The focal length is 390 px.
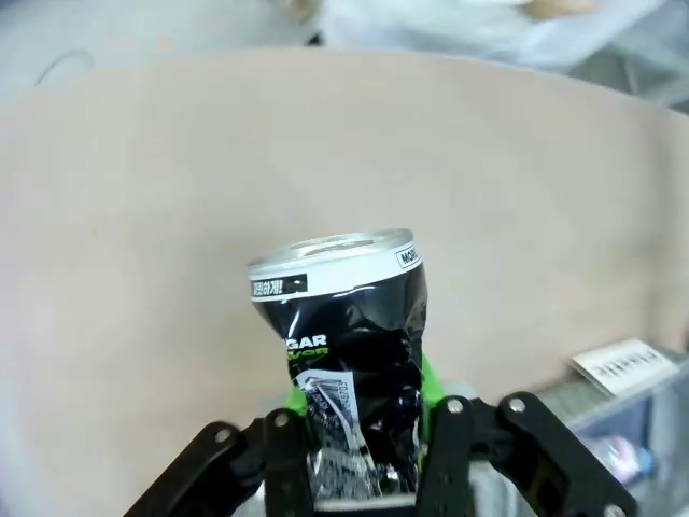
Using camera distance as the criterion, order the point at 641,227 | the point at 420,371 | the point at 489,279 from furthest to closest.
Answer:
the point at 641,227
the point at 489,279
the point at 420,371

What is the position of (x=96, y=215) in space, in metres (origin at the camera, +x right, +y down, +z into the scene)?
(-0.198, -0.039, 0.265)

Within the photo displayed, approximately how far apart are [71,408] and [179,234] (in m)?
0.182

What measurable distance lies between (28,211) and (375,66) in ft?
1.067

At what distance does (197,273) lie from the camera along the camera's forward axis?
28.3 cm

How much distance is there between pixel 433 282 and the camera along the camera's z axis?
0.322 metres

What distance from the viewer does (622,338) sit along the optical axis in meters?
0.373

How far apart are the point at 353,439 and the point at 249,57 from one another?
29.6cm

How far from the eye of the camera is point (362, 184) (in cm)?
30.8

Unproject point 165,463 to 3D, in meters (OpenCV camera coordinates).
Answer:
(-0.152, 0.168, 0.275)

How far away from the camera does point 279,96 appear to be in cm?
29.3

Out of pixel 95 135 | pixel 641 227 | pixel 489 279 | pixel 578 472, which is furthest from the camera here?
pixel 641 227

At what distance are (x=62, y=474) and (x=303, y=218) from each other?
32.5 cm

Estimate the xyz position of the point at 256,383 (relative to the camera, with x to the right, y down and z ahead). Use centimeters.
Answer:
(-7.0, 9.4, 29.3)

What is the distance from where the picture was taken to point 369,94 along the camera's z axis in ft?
1.010

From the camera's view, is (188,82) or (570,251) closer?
(188,82)

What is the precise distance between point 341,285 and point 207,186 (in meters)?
0.215

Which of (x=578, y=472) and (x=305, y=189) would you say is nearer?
(x=578, y=472)

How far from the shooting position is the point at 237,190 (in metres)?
0.288

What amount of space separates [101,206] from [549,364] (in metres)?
0.434

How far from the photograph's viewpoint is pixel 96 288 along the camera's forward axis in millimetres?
265

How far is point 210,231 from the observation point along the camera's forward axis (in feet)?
0.934

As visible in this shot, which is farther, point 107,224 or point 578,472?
point 107,224
